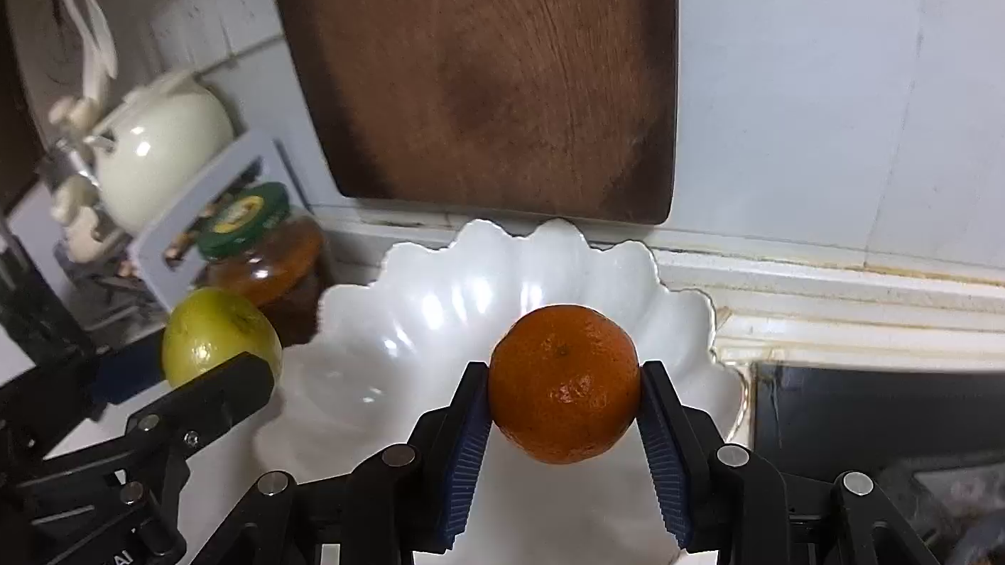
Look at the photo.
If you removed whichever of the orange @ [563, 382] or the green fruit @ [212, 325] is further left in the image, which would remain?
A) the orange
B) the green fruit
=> A
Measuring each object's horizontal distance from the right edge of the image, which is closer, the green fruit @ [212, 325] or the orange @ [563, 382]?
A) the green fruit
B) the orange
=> B
